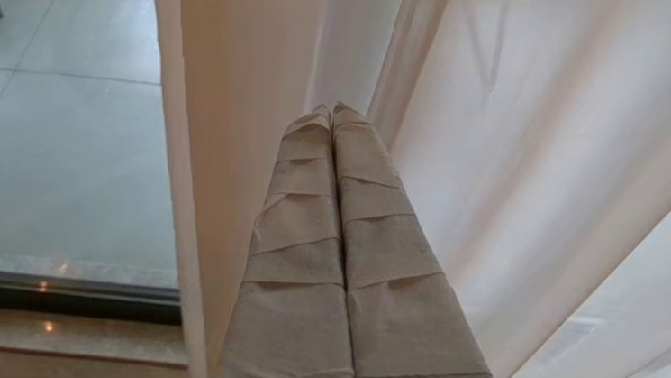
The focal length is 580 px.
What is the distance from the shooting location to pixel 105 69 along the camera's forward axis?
4.857 feet

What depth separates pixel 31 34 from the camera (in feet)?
4.928

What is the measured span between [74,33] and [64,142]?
1.215 ft

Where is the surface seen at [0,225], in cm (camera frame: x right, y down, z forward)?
(-74.4, 8.3, 122.8)

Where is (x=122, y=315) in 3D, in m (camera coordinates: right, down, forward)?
(-0.428, 0.255, 1.141)

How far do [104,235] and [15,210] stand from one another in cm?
22.0

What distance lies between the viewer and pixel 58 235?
4.036 ft

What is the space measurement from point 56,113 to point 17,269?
0.428 m

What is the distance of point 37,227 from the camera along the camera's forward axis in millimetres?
1234

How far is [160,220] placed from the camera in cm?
125.2

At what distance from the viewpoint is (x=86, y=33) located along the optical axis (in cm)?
153.2

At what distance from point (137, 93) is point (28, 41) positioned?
0.363 m

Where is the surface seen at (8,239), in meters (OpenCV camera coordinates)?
(-0.718, 0.114, 1.217)

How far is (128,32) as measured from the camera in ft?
5.094

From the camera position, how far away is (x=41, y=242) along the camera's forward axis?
4.003ft

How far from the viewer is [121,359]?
43.42 inches
